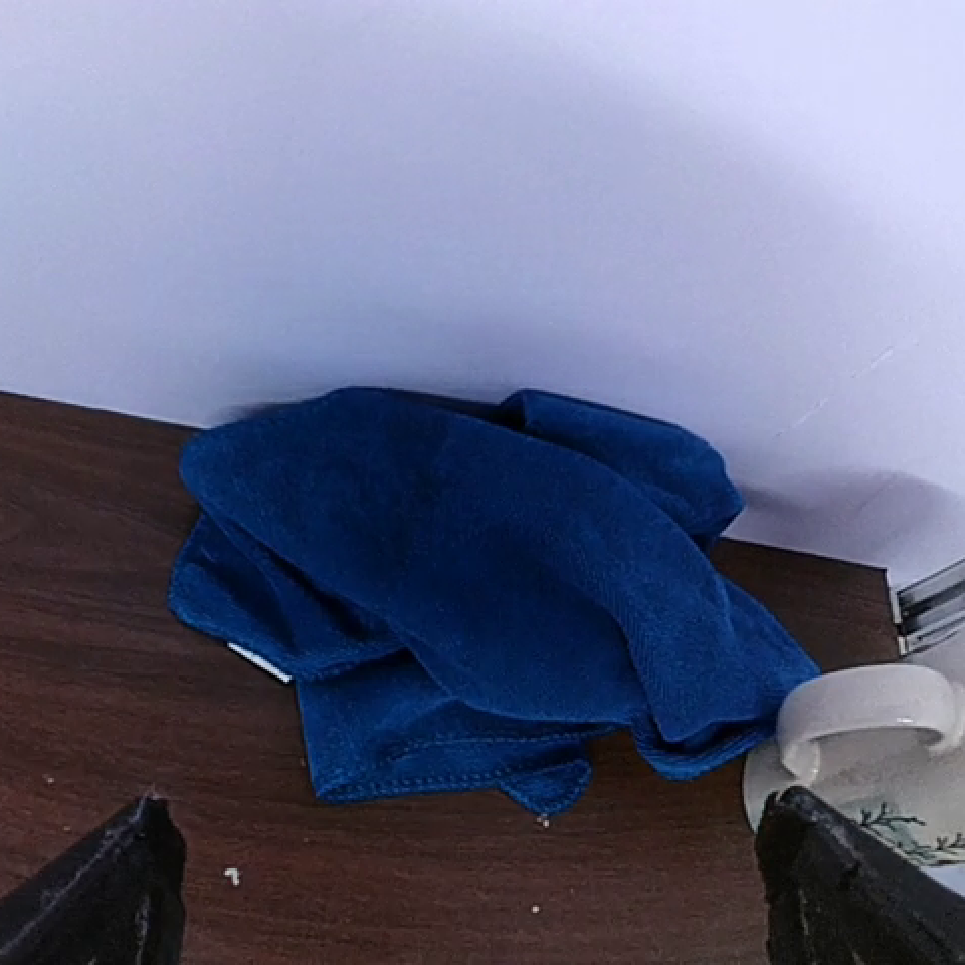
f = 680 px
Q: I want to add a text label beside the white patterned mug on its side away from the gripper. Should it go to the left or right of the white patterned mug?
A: right
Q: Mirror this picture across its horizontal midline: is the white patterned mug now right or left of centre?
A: right
